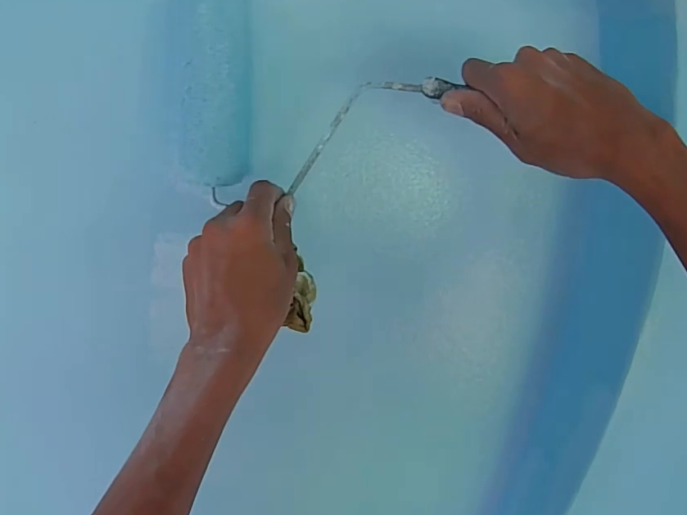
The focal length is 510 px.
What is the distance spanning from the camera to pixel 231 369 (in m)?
0.308

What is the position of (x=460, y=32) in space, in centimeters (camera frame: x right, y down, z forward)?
(12.7, -22.1, 45.7)

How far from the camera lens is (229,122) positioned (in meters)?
0.394

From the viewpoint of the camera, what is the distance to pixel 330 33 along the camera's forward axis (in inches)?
17.16

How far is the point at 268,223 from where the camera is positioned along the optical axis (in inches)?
13.98

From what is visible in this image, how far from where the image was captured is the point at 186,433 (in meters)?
0.279

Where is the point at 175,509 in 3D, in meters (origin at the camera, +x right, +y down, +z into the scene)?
(-0.099, 0.156, 0.271)

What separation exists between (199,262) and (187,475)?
147mm

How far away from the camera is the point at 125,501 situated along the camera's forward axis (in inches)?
10.07

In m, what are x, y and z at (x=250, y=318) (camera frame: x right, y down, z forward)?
(-0.060, 0.040, 0.322)

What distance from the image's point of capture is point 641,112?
25.2 cm

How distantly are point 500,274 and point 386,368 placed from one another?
0.157 m

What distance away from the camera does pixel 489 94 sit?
31.7 centimetres

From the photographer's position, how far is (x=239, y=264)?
33.1 cm
